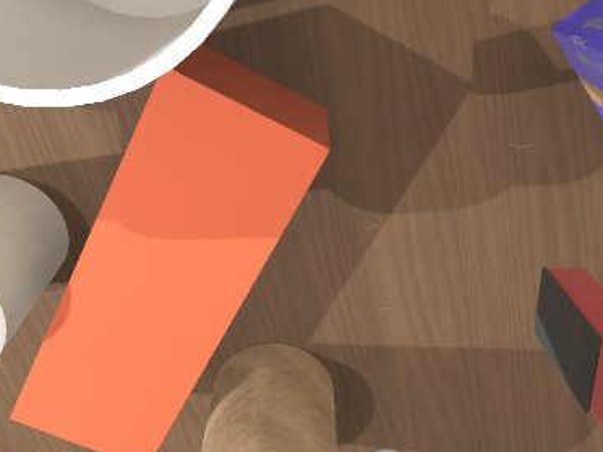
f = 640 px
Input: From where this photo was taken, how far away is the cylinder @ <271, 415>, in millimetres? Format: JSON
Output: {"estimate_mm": 209}
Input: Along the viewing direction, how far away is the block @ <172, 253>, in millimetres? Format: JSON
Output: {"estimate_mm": 183}
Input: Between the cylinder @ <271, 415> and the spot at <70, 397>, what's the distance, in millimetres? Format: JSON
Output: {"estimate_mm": 64}
